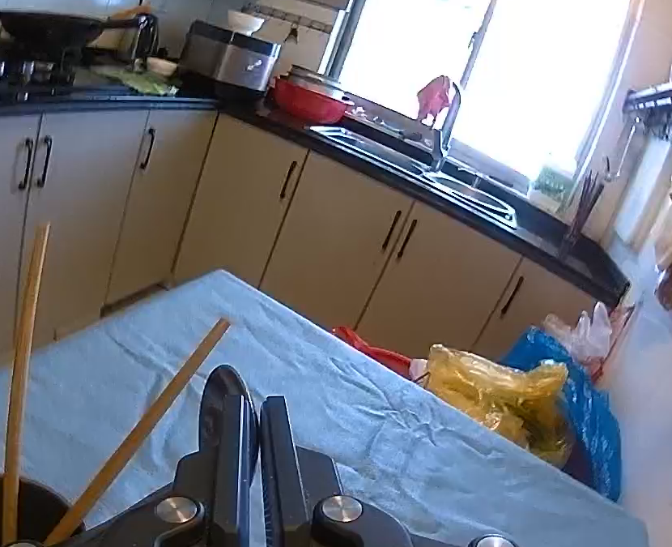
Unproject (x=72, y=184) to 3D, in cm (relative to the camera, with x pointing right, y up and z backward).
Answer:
(-66.2, 23.2, -112.1)

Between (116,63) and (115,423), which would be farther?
(116,63)

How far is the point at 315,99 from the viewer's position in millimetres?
1755

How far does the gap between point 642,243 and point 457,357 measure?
0.87m

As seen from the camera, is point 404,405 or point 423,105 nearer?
point 404,405

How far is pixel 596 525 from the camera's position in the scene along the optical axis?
0.49 m

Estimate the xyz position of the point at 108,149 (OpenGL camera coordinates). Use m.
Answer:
(-0.593, 0.334, -1.186)

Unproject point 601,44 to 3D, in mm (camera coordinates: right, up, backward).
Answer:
(1133, 917, -1677)

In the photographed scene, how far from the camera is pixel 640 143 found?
1.58m

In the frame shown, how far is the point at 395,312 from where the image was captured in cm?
159.1

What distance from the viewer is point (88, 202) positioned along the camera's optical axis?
3.995 feet

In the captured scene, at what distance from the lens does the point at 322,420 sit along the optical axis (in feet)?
1.57

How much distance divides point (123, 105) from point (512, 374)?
1.10 m

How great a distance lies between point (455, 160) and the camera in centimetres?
192.4

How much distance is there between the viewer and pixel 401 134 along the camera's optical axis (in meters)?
2.03

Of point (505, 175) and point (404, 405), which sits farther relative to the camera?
point (505, 175)

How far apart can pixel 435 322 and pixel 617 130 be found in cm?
107.6

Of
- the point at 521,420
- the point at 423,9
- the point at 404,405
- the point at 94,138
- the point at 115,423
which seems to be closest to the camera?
the point at 115,423

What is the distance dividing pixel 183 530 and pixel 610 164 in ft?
6.41

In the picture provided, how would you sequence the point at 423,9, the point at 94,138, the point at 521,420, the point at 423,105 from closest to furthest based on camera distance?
the point at 521,420 < the point at 94,138 < the point at 423,105 < the point at 423,9

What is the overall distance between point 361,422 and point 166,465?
0.22 metres

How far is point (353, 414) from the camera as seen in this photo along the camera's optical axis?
506 mm

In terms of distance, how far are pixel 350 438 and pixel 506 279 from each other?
1101mm
